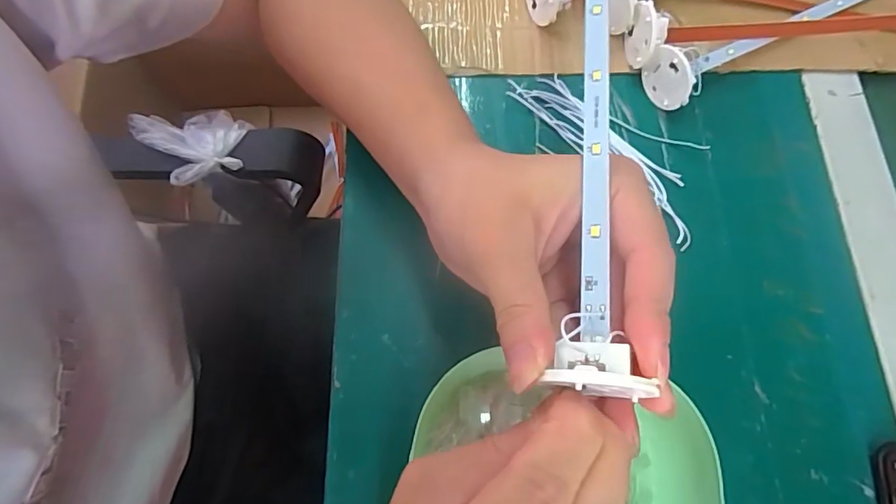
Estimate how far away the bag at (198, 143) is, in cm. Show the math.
Opposite edges: (130, 133), (254, 127)
True span ≈ 12.4 cm
Apparent span = √((254 − 130)² + (133 − 127)²) = 124 px
Focal length ≈ 510 px
Depth = focal length × true span / apparent span = 510 × 12.4 / 124 = 51.0 cm
